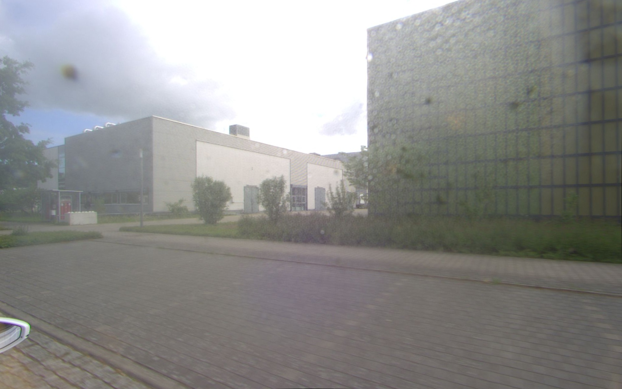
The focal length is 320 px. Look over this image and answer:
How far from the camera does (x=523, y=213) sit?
44.4 feet

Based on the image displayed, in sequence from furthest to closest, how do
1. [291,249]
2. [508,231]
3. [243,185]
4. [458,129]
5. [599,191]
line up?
[243,185], [458,129], [599,191], [291,249], [508,231]

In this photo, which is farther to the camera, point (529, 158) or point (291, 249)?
point (529, 158)

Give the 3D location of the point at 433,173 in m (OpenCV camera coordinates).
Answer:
(5.94, -1.26, 15.47)

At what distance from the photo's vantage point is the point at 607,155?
12142 mm

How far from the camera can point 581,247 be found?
23.3 feet

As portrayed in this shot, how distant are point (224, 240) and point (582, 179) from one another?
46.2ft

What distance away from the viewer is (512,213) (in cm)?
1374

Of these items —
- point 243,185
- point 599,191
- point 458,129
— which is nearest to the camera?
point 599,191

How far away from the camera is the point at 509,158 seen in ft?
45.3

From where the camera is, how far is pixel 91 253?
29.9 ft

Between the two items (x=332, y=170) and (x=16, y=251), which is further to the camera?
(x=332, y=170)

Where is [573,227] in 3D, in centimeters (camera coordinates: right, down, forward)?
(705, 69, 856)

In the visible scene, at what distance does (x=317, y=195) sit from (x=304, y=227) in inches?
1595

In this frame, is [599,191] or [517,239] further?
[599,191]

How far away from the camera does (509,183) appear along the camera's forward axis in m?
13.8

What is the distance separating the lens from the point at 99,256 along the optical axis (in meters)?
8.51

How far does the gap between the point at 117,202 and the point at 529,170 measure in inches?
1309

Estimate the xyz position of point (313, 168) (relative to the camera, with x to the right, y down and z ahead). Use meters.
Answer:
(0.28, -4.90, 50.64)

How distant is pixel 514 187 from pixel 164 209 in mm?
26579

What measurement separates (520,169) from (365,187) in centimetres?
734

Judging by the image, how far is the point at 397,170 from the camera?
11675 millimetres

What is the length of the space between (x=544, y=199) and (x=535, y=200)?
1.02 feet
